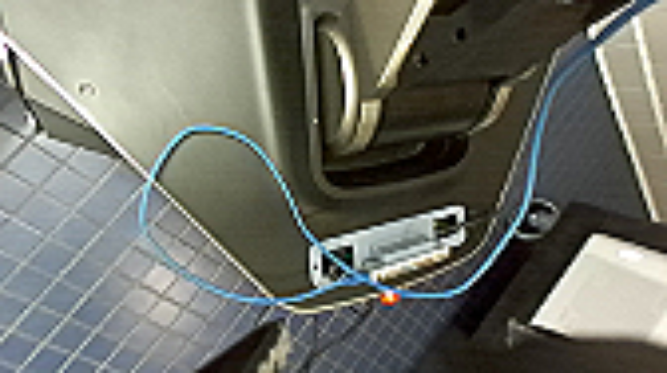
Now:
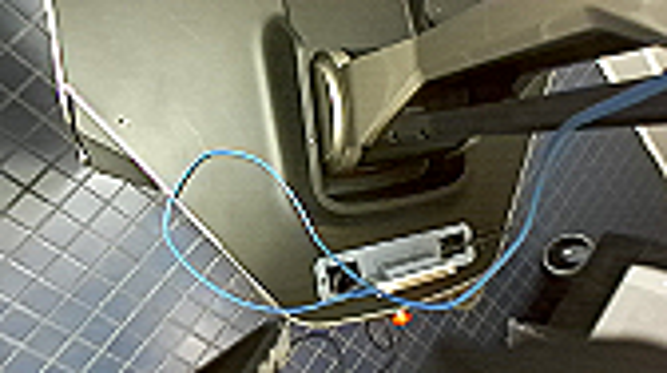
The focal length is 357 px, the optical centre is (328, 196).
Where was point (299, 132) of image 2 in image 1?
[300, 110]
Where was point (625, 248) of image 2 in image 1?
[587, 216]
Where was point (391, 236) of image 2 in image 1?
[387, 219]
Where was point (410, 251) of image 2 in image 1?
[403, 235]
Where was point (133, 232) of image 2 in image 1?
[95, 195]
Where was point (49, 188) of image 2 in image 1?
out of view
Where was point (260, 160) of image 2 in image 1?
[252, 139]
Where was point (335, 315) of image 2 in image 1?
[327, 300]
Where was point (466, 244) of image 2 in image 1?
[459, 224]
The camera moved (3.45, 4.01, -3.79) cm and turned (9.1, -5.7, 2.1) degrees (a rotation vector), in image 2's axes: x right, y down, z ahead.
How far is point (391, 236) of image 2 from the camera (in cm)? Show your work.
Same point in image 1: (387, 219)
Lens distortion: small
With the camera's turn undone = (387, 219) rotated by (-9.1, 5.7, -2.1) degrees = (428, 275)
Parallax in y = 275 - 236 = 39 px
Pixels from centre = 275 - 196 = 79 px
Depth = (focal length * move down - pixels from centre * move ahead) / parallax = (357 * 4.01 - 79 * (-3.79)) / 39 = (1431.57 - (-299.41)) / 39 = 1730.98 / 39 = 44.4 cm
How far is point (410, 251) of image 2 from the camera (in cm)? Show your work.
Same point in image 1: (403, 235)
Lens distortion: small
With the camera's turn undone = (403, 235) rotated by (-9.1, 5.7, -2.1) degrees = (447, 292)
Parallax in y = 292 - 251 = 41 px
Pixels from centre = 292 - 196 = 96 px
Depth = (focal length * move down - pixels from centre * move ahead) / parallax = (357 * 4.01 - 96 * (-3.79)) / 41 = (1431.57 - (-363.84)) / 41 = 1795.41 / 41 = 43.8 cm
